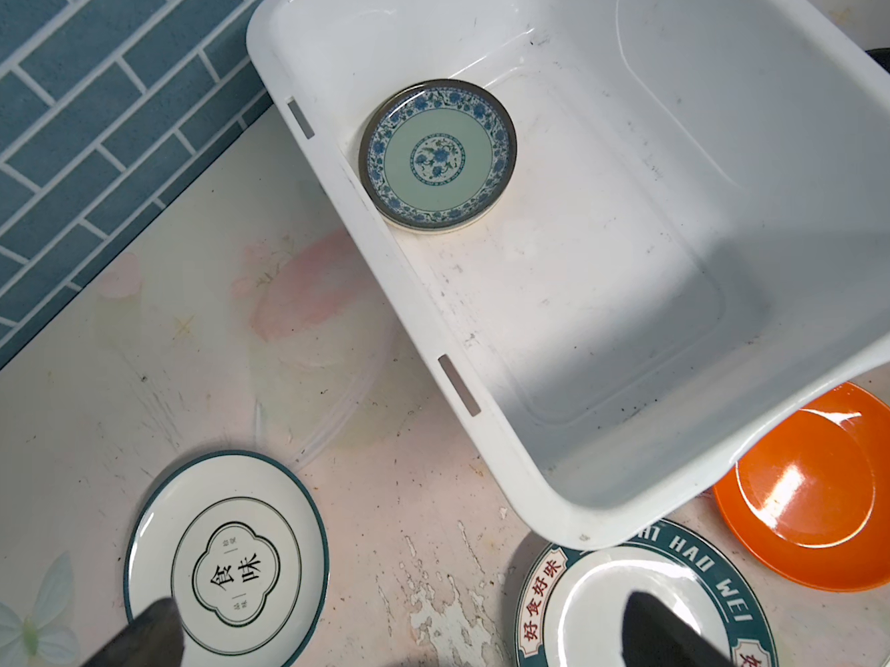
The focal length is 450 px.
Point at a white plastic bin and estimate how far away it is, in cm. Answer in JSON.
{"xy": [744, 228], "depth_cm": 37.8}
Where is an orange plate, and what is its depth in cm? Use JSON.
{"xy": [824, 500], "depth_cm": 34.9}
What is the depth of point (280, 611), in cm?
37.7
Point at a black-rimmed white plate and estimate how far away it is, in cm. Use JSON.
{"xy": [227, 547], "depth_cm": 39.4}
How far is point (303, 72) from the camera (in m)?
0.374
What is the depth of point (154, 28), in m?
0.380
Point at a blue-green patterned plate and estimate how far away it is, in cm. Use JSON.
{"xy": [437, 149], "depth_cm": 43.7}
